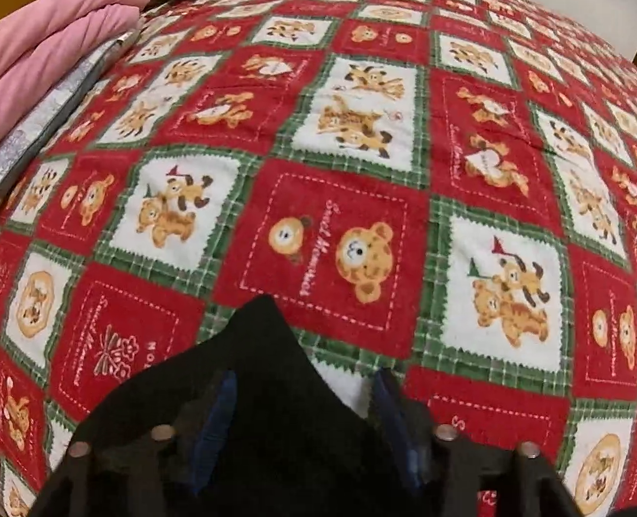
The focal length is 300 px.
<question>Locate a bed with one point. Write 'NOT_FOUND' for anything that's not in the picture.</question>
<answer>x=361, y=125</answer>
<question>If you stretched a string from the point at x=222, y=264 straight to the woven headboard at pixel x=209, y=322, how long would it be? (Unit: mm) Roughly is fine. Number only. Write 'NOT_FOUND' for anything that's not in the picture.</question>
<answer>NOT_FOUND</answer>
